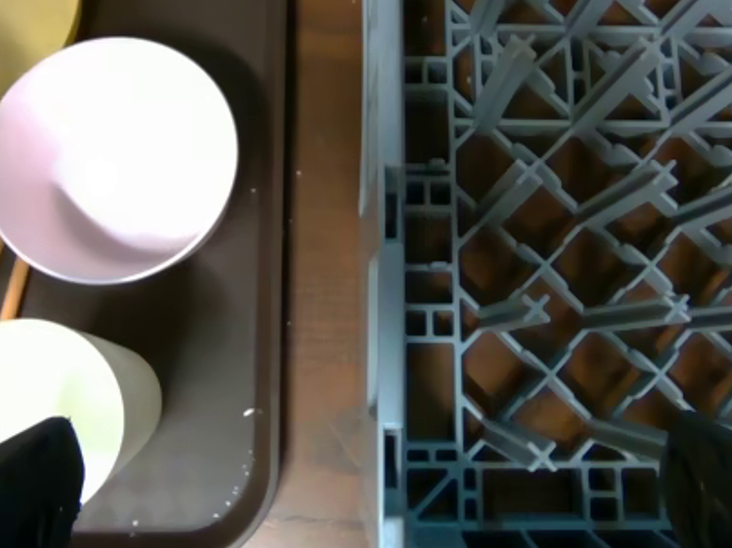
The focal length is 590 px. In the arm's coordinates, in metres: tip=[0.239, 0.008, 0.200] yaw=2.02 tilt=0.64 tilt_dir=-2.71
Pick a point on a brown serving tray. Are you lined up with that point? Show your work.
Brown serving tray: pixel (276, 291)
Where the gripper would land if it went straight down: (354, 408)
Offset right in the image ≈ -0.041 m
Offset up in the image ≈ 0.058 m
Image right, in the arm's axes = (cos(yaw), sin(yaw)) = (cos(2.02), sin(2.02)) = (-0.434, 0.901)
Image up, in the arm's axes = (-sin(yaw), cos(yaw)) = (-0.901, -0.434)
Move = offset right × image right + offset up × image up = -0.041 × (-0.434, 0.901) + 0.058 × (-0.901, -0.434) = (-0.034, -0.062) m
Target = tip + move = (0.239, 0.008) + (-0.034, -0.062) = (0.205, -0.054) m
Distance to move = √((-0.034)² + (-0.062)²) = 0.071 m
Lined up (within 0.02 m)? 0.071 ≥ 0.02, so no
